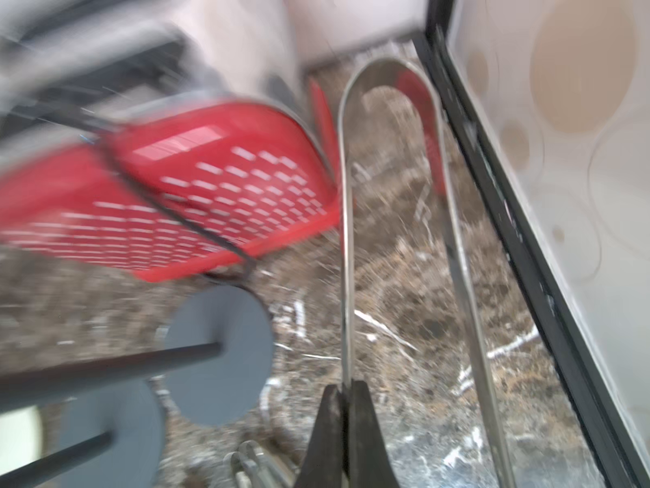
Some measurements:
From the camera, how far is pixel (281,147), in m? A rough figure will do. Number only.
0.18
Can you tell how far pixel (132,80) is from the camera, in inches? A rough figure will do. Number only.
7
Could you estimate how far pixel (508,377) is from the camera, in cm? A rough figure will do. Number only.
25
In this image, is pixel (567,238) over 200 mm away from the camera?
Yes
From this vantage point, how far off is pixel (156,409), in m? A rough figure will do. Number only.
0.32
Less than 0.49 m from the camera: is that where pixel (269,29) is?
Yes
